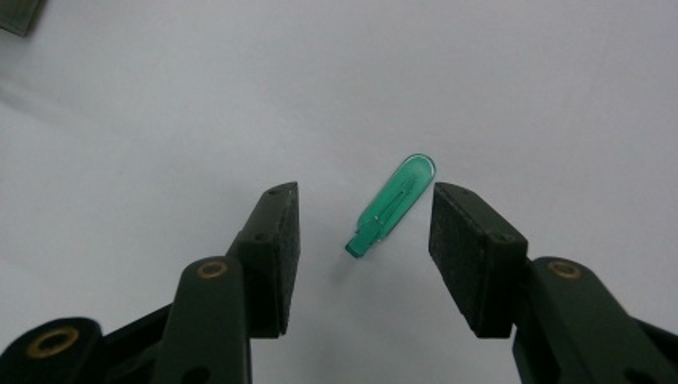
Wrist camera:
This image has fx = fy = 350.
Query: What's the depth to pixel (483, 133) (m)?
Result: About 0.153 metres.
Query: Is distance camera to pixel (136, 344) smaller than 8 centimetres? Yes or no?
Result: Yes.
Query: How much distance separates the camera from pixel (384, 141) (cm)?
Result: About 15.6 centimetres.
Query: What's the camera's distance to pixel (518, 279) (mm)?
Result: About 71 millimetres.
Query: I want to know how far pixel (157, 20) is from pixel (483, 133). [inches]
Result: About 6.4 inches.
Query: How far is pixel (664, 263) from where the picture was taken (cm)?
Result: About 14.6 centimetres.
